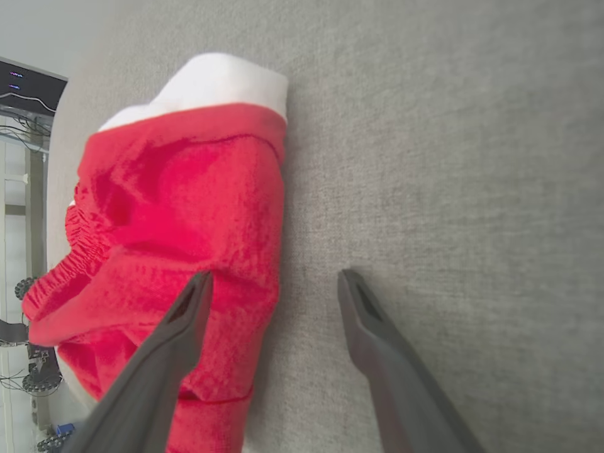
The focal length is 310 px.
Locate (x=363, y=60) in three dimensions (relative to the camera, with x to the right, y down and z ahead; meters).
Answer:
(0.020, -0.056, 0.106)

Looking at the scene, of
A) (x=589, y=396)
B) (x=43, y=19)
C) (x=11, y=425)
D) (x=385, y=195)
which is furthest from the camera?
(x=11, y=425)

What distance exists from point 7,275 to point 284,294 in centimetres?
205.0

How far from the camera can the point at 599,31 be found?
7.0 cm

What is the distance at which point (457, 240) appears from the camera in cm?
8.5

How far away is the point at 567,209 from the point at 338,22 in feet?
0.307

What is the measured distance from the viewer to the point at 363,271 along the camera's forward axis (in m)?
0.101

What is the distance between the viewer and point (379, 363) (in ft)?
0.241

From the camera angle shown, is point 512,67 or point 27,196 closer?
point 512,67

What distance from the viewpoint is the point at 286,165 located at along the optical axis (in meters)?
0.124

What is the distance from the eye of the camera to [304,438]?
0.378ft

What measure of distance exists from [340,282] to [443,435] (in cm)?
4.9

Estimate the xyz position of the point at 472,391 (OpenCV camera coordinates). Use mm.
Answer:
(43, 42, 82)

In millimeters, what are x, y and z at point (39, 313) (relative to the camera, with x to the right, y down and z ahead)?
(-147, 49, 157)

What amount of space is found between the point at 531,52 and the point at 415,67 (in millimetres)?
28

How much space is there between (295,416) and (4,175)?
2.088 meters

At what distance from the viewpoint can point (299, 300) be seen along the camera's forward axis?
4.61 inches

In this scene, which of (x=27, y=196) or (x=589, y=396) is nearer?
(x=589, y=396)

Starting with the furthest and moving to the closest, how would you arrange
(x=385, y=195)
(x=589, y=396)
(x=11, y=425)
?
(x=11, y=425) → (x=385, y=195) → (x=589, y=396)

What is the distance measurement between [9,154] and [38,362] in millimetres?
1106

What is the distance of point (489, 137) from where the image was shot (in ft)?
0.269

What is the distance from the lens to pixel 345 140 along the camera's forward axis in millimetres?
108

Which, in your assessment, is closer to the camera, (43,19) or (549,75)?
(549,75)
